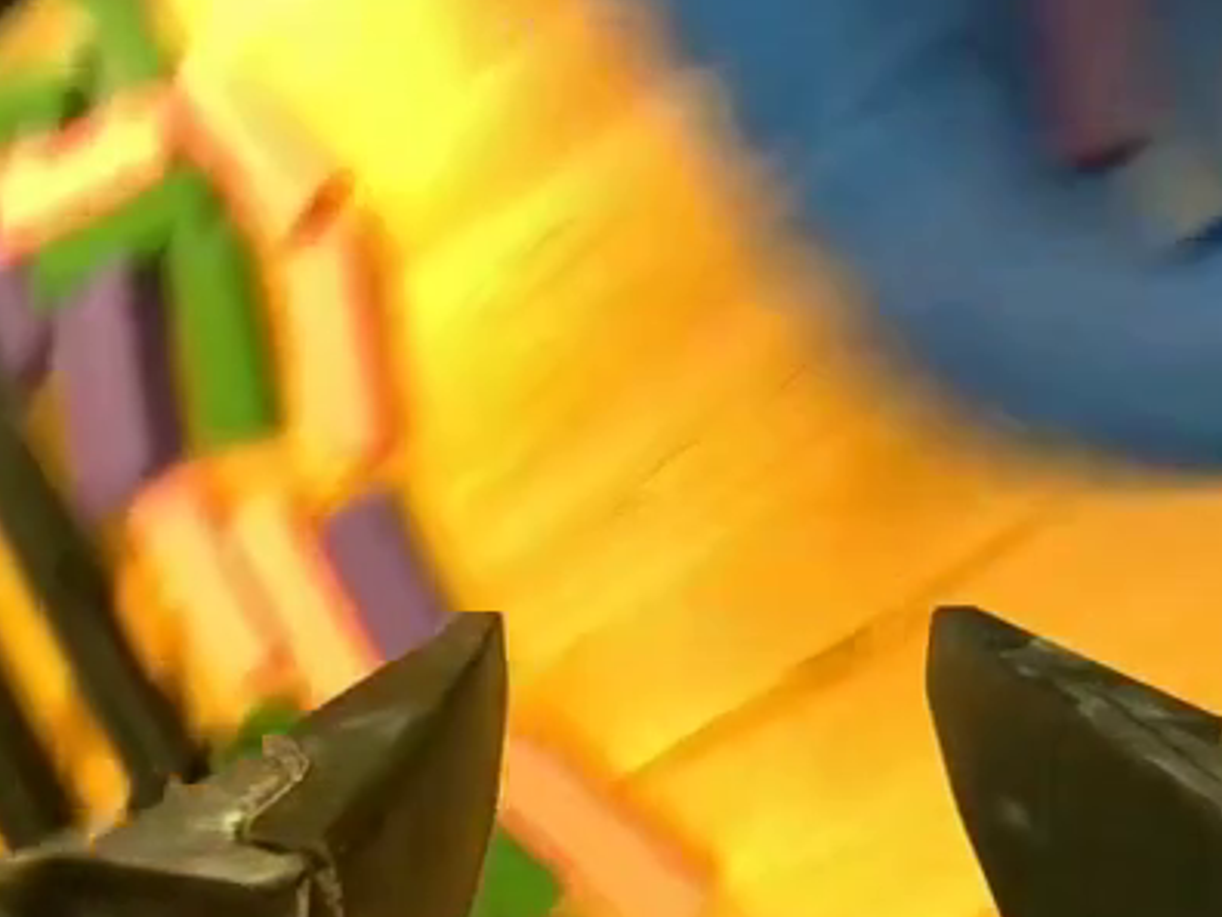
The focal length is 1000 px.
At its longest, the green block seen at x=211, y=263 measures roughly 79 millimeters.
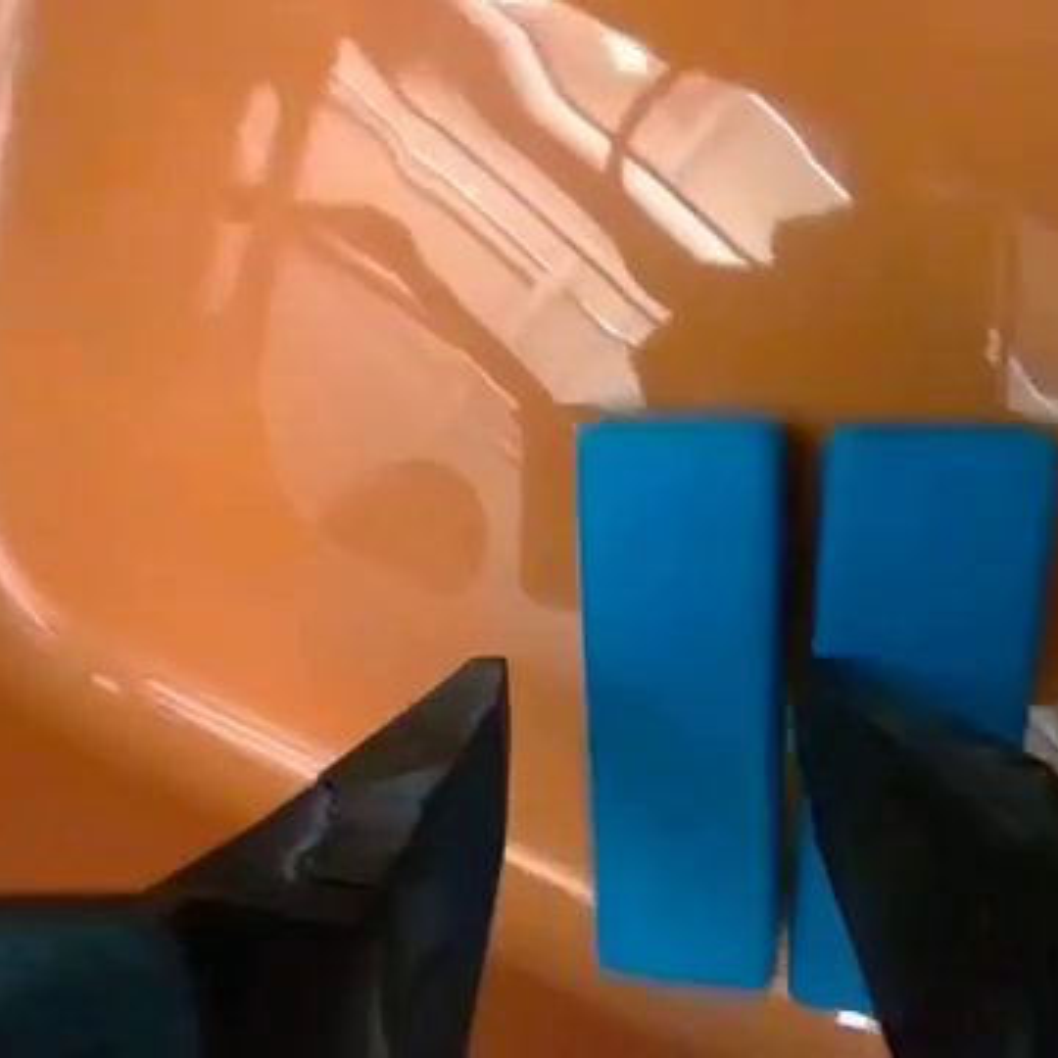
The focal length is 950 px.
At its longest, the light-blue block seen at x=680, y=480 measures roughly 73 millimeters.
